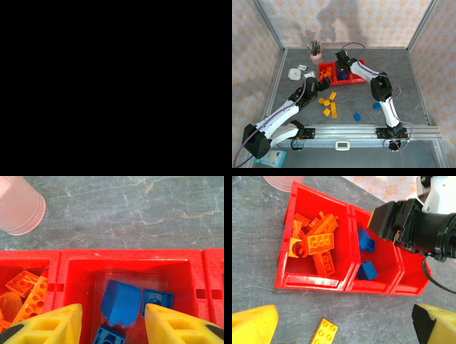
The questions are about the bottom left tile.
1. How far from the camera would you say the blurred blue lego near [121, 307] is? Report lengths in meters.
0.137 m
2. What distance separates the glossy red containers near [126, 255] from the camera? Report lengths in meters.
0.116 m
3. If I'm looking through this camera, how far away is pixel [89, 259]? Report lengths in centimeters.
11.9 cm
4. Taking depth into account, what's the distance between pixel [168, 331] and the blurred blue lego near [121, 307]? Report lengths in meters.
0.081 m
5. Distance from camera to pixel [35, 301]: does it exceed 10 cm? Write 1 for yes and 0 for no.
1
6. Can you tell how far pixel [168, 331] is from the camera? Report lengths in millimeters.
59 mm
